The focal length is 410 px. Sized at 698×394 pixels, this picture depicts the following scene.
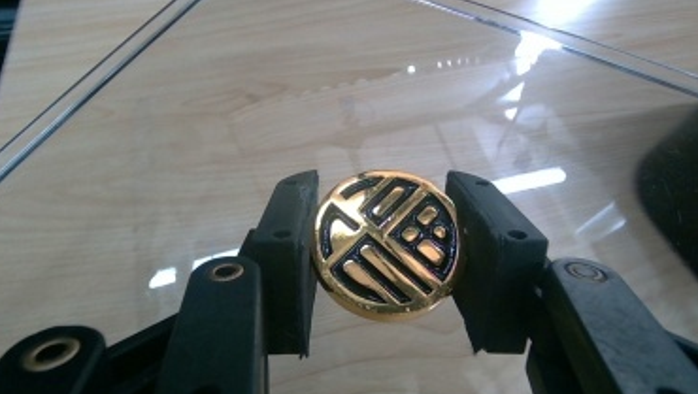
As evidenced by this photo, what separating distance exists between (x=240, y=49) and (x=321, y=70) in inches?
2.22

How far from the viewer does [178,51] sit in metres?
0.26

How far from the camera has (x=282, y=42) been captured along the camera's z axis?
0.27m

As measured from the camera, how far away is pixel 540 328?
72 mm

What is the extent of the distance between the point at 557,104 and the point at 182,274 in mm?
233

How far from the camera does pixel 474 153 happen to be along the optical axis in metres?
0.23

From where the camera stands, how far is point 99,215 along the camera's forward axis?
0.631ft

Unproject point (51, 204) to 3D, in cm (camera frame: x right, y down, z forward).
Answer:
(-14.4, 0.4, 19.5)

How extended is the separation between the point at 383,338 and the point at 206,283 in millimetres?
117

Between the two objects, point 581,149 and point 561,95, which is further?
point 561,95

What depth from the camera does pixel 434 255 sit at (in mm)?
90

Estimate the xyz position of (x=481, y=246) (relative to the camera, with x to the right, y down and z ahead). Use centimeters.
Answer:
(2.6, 1.0, 8.1)

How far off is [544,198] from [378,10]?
0.18 m

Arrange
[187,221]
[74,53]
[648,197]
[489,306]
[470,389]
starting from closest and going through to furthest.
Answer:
[489,306]
[470,389]
[187,221]
[648,197]
[74,53]

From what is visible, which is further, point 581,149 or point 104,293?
point 581,149

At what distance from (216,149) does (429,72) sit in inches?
5.56

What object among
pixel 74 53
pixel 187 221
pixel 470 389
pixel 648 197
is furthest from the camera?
pixel 74 53

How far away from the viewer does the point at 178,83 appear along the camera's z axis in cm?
24.5

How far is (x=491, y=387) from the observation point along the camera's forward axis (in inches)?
6.33

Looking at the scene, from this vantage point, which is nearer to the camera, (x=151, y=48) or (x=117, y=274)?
(x=117, y=274)

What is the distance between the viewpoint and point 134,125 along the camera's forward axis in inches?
8.87

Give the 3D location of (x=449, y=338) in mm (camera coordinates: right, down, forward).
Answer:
(42, 59, 170)

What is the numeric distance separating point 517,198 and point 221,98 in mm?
174
